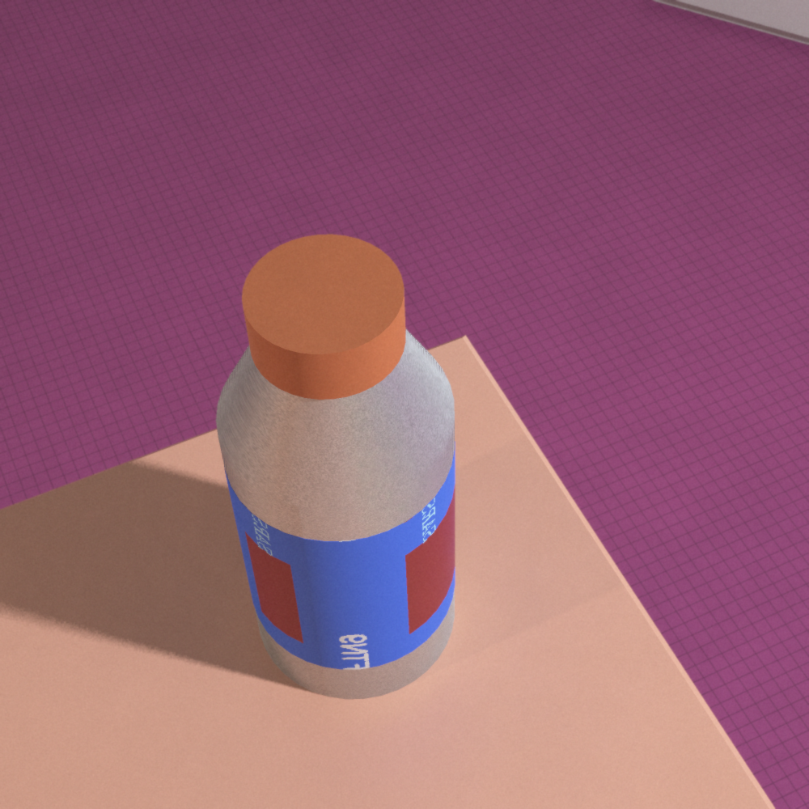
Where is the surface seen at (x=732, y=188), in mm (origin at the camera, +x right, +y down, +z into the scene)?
(344, -226, 1529)

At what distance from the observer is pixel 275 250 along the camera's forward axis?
276 mm

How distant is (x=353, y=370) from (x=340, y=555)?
0.047 metres

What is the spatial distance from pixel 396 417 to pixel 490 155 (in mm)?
1323

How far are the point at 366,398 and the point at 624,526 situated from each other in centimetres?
102.5

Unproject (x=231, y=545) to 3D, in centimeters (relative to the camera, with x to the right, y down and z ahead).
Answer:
(-4.4, 3.6, 37.3)

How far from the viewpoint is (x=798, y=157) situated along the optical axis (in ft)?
5.105

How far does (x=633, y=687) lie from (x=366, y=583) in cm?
8.0

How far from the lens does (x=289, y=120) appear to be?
5.300 feet

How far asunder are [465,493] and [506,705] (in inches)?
2.40

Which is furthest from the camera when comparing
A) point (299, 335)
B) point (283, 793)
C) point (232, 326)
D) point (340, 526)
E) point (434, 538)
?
point (232, 326)

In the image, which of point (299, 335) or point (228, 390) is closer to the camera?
point (299, 335)

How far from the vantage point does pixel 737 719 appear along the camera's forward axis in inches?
45.61

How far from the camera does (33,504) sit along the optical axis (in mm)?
383

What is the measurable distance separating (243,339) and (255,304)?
45.64 inches

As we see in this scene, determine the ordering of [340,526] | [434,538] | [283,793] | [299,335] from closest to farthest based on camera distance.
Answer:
[299,335] < [340,526] < [434,538] < [283,793]

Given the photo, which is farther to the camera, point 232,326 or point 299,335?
point 232,326

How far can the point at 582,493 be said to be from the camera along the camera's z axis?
129.7 cm

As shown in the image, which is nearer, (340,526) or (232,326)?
(340,526)

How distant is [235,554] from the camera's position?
37.1 cm

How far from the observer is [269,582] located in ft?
1.034

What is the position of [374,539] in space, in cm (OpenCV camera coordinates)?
(-0.6, 2.7, 29.3)

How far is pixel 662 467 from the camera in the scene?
131.2cm
